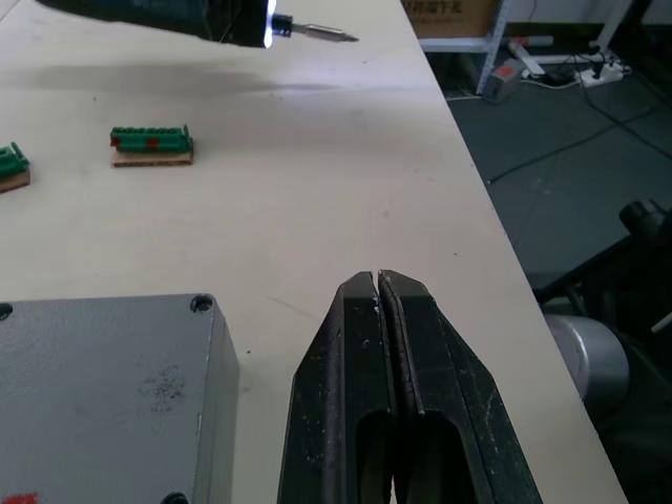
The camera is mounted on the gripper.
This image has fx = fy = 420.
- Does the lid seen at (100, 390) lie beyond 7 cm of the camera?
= Yep.
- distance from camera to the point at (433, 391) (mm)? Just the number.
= 60
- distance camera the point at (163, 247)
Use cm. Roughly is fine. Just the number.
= 23
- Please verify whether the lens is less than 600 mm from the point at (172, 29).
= Yep.
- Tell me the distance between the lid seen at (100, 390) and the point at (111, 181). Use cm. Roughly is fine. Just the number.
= 17
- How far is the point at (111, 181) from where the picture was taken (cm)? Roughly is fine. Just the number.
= 26
